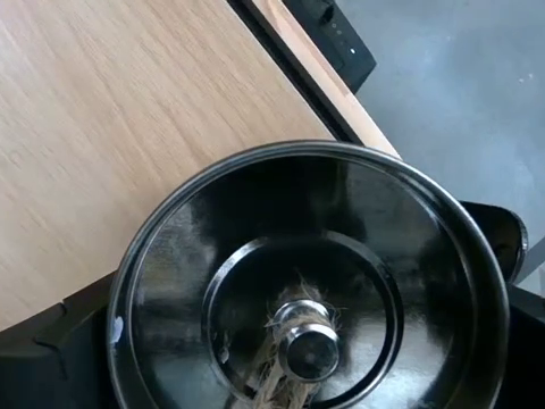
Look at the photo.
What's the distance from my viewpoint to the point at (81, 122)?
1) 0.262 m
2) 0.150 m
2) 0.150 m
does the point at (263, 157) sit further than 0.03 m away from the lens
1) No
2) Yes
2) Yes
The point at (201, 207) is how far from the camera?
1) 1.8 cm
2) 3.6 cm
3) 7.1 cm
3) 7.1 cm
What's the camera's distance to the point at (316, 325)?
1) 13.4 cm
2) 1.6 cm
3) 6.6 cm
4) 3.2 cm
3) 6.6 cm
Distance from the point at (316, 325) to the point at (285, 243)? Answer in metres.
0.017 m
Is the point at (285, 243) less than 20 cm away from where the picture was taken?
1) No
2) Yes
2) Yes
